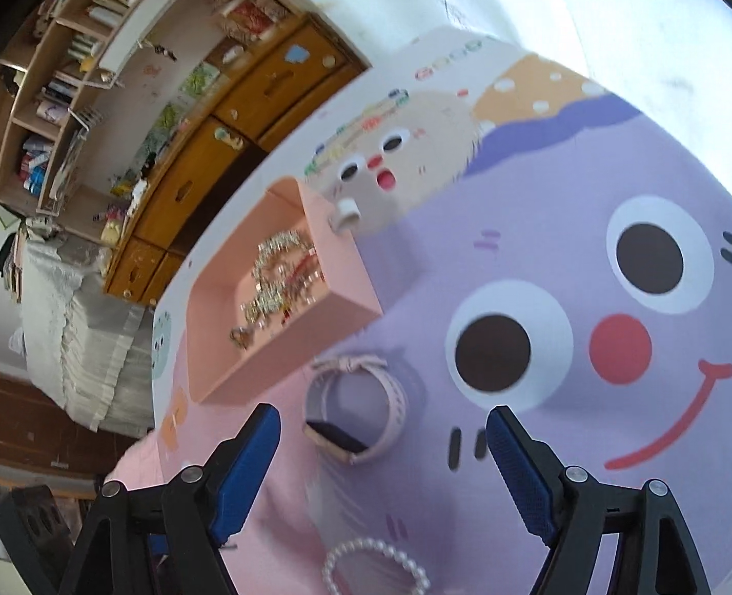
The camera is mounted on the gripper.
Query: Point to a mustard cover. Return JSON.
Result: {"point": null}
Query: How much distance lies between the pink watch seen at x=354, y=413 and the spot at pixel x=321, y=331, point to point? (Unit: cm) Return JSON.
Result: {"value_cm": 6.7}
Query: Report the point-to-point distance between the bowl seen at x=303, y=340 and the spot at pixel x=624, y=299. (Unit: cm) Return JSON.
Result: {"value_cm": null}
